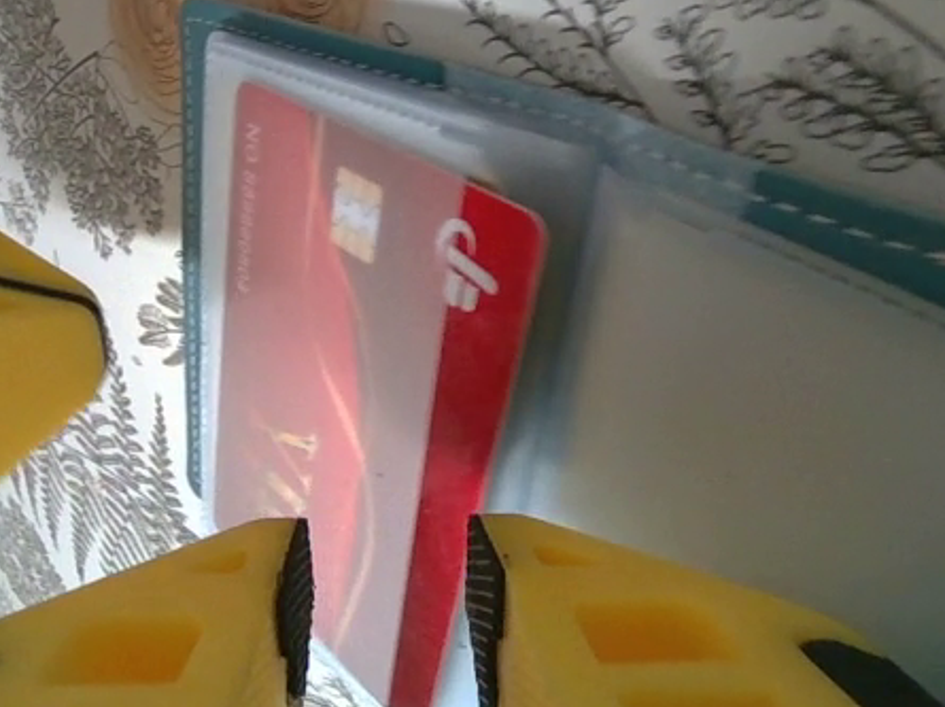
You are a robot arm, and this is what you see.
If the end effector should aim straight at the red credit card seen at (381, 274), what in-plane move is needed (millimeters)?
left: 1mm, up: 23mm
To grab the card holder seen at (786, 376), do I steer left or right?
right
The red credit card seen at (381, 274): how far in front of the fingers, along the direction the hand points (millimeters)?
24mm
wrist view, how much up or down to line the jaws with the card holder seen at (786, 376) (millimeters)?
up: 24mm
